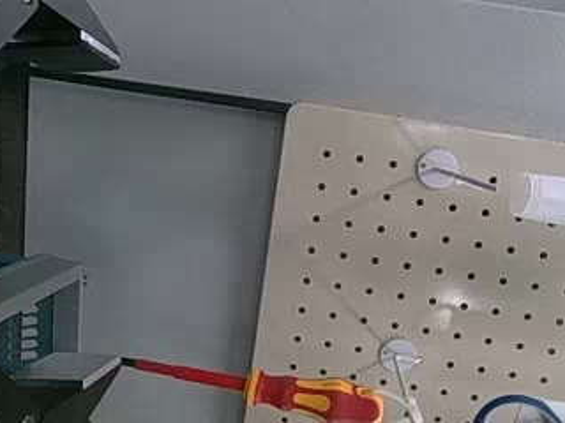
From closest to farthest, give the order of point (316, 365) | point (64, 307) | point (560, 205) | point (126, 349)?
point (560, 205) → point (64, 307) → point (316, 365) → point (126, 349)

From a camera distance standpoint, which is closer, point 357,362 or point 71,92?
point 357,362

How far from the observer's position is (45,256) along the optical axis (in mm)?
251

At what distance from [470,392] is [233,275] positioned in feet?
0.824

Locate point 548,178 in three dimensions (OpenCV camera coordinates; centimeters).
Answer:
(16.4, -2.0, 22.5)

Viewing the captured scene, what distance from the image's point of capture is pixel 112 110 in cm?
37.7

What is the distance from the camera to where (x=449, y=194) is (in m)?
0.321

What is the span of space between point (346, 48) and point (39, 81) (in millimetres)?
294

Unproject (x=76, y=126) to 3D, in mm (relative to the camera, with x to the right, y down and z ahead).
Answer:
(-198, -83, 384)

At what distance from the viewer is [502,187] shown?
12.35 inches

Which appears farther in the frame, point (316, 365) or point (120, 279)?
point (120, 279)

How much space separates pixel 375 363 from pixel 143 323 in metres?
0.238

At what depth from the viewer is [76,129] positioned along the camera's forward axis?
0.385 meters

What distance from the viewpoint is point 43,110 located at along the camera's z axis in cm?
38.6

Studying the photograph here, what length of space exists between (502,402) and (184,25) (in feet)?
1.333

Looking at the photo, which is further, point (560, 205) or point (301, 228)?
point (301, 228)

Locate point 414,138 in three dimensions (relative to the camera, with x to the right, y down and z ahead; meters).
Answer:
(0.112, -0.062, 0.318)

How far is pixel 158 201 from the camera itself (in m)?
0.385

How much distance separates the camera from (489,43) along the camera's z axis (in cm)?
32.6

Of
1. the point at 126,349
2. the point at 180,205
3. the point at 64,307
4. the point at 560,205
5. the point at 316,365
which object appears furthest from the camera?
the point at 126,349

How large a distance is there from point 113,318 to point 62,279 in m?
0.192

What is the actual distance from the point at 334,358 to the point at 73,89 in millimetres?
358

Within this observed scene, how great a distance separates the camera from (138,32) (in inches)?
14.21
